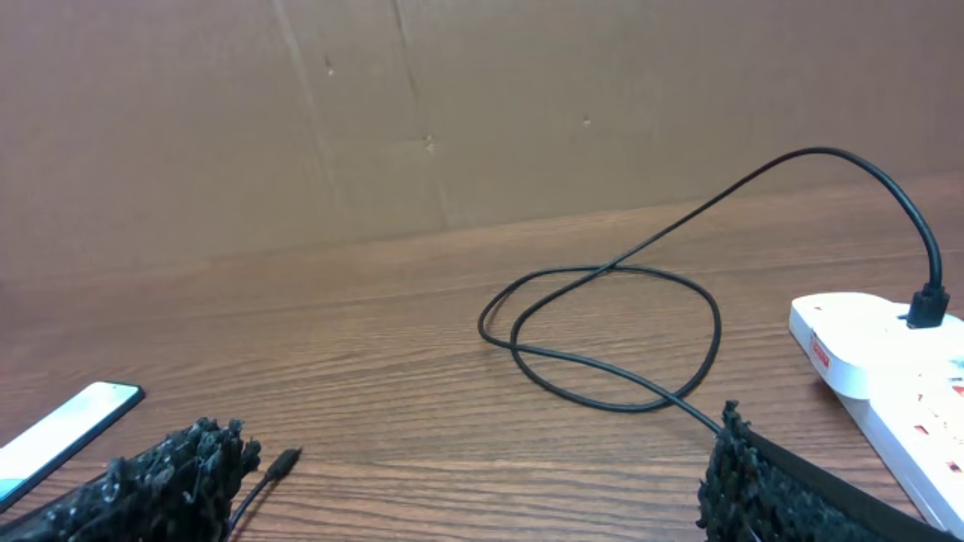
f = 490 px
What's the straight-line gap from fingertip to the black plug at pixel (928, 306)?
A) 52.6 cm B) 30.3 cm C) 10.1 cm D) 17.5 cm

B) 30.3 cm

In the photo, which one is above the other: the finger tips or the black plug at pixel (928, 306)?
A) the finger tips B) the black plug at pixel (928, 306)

B) the black plug at pixel (928, 306)

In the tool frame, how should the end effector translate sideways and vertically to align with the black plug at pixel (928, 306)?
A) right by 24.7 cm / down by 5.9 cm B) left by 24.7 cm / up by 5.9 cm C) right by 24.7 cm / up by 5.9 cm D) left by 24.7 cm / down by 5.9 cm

A) right by 24.7 cm / down by 5.9 cm

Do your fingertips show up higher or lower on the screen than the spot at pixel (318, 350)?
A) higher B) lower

B) lower

